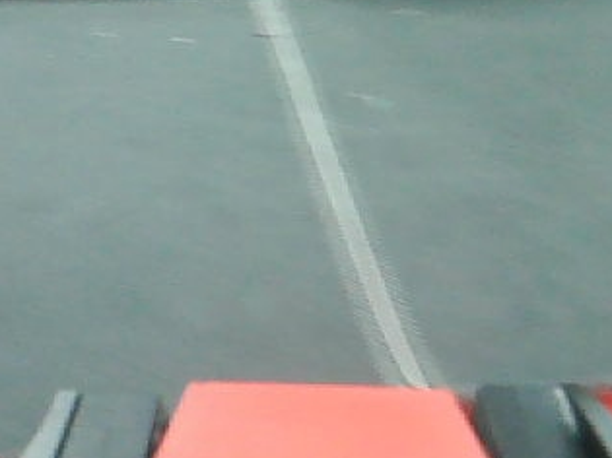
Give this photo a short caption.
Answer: Pale stripe on a grey-green surface
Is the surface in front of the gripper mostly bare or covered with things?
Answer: Mostly bare
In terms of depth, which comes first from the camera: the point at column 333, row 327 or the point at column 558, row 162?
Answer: the point at column 333, row 327
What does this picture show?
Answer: A blurry view of a grey-green surface with a pale line running across it, with red and dark gripper parts along the bottom edge.
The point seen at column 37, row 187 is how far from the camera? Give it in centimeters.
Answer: about 77.2 centimeters
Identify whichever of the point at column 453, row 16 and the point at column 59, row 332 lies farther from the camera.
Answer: the point at column 453, row 16
